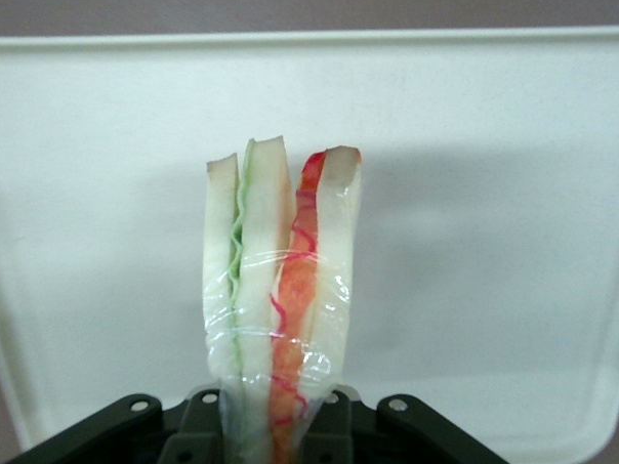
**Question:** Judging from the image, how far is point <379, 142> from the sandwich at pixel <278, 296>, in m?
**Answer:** 0.122m

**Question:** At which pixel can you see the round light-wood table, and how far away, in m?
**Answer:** not in this picture

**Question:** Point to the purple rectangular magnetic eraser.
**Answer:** no purple rectangular magnetic eraser in view

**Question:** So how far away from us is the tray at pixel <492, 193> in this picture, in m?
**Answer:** 0.218m

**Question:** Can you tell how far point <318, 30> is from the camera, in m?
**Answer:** 0.192m

